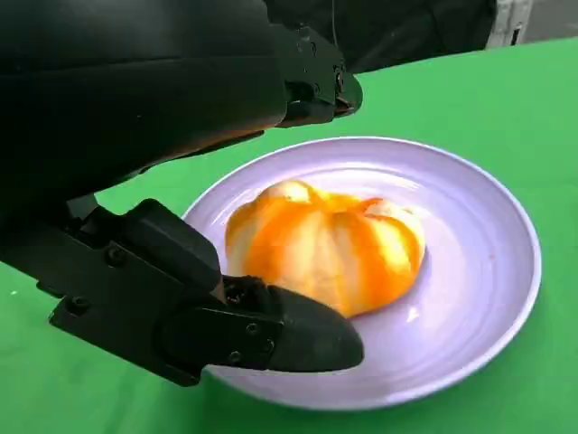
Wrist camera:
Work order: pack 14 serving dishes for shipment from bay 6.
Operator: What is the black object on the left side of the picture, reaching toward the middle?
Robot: A robot gripper.
Operator: How far is the plate at (479,272) from me, looking through this camera (centimeters)? No need to be exact.
Robot: 19 centimetres.
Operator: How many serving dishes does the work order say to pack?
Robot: 14 serving dishes
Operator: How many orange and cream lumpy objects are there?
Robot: Just one.
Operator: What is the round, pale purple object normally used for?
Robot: It is normally used for holding or serving food.
